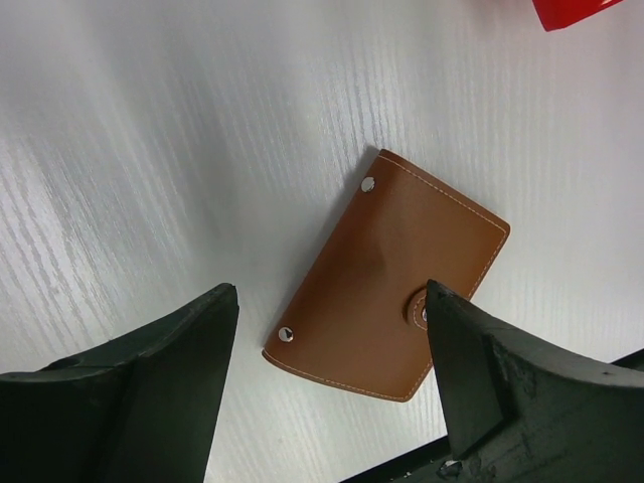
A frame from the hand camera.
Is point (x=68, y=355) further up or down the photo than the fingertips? Down.
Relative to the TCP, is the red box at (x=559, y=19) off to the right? Yes.
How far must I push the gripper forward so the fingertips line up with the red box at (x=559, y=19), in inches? 2.6 in.
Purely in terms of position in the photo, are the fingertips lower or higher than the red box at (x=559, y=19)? Lower.
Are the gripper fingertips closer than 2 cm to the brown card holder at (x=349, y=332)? No.
